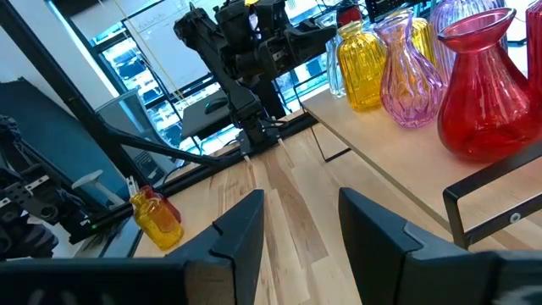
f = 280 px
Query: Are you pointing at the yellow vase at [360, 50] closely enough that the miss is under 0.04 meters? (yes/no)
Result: No.
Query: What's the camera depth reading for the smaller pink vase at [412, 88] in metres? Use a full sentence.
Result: The distance from the camera to the smaller pink vase at [412, 88] is 0.274 meters.
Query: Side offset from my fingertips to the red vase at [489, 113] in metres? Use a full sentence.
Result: The side-to-side move that centers the gripper on the red vase at [489, 113] is 0.137 meters right.
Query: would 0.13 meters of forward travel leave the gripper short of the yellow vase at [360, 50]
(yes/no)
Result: Yes.
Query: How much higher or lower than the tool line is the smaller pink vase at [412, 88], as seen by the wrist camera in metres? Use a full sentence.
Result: From the hand camera's perspective, the smaller pink vase at [412, 88] is offset from the gripper centerline by 0.020 meters up.
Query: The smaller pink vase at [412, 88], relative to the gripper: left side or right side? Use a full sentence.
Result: To center on the smaller pink vase at [412, 88], the arm must translate right.
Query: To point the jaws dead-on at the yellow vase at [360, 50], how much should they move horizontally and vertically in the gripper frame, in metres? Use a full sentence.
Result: It's 0.095 meters right and 0.056 meters up in the gripper's frame.
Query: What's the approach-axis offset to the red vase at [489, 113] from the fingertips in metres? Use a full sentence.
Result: The axial distance from the jaws to the red vase at [489, 113] is 0.091 meters.
